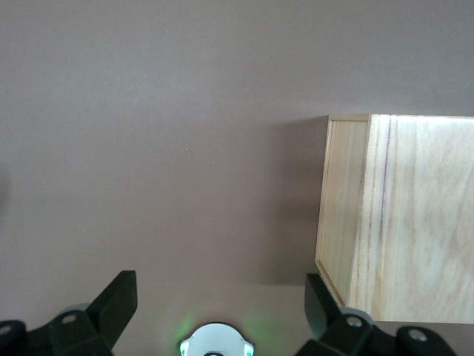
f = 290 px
Q: Where's the wooden box seen at (395, 244) relative to the claw, left or right?
A: Right
Q: How far forward along the gripper's pointing direction does the wooden box seen at (395, 244) sit relative to the gripper's fingertips?
A: 28.7 cm
